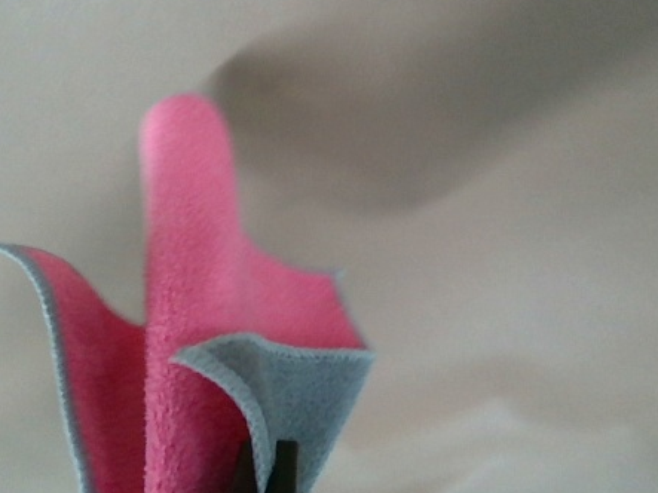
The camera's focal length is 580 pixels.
the cloth at [187, 337] camera depth (centimetres):
17.6
nearer item, pixel [608, 403] vs pixel [580, 162]:
pixel [580, 162]
pixel [569, 489] camera depth (centimetres):
63.0
camera depth of pixel [230, 296] (centimetres):
19.2
